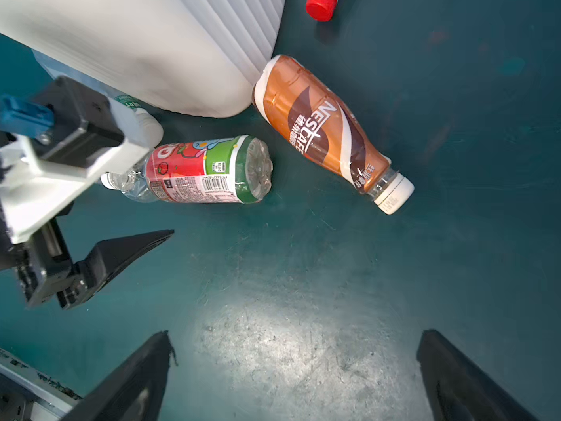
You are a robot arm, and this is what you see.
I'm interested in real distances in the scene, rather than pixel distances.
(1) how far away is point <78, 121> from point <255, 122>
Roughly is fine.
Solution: ~7 inches
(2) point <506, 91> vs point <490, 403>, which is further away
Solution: Point <506, 91>
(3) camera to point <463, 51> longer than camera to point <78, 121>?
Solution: Yes
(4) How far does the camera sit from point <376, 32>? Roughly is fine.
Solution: ~10 inches
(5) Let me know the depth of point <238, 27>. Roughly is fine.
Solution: ~9 inches
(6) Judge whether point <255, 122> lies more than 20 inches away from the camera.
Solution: No
